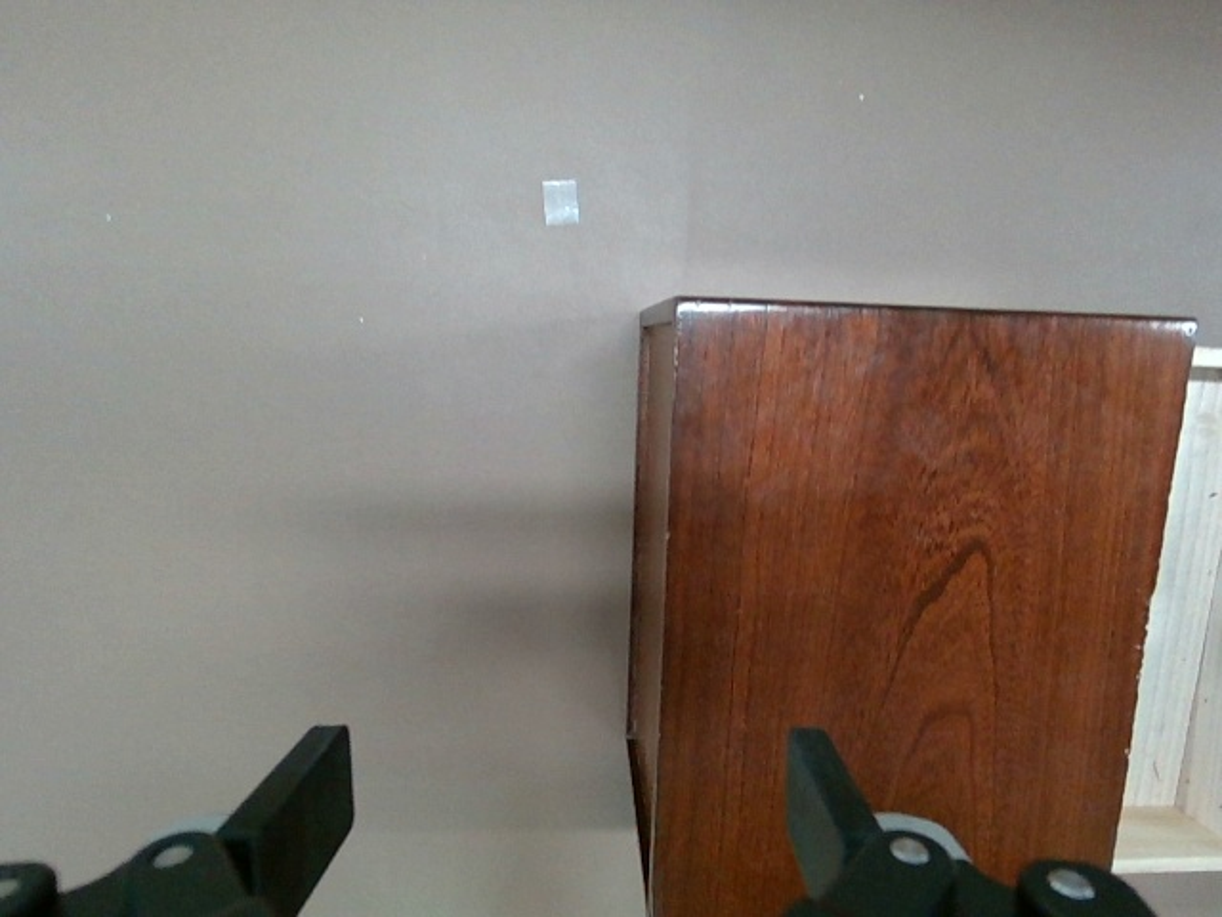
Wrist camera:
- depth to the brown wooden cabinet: 37 cm
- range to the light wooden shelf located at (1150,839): 48 cm
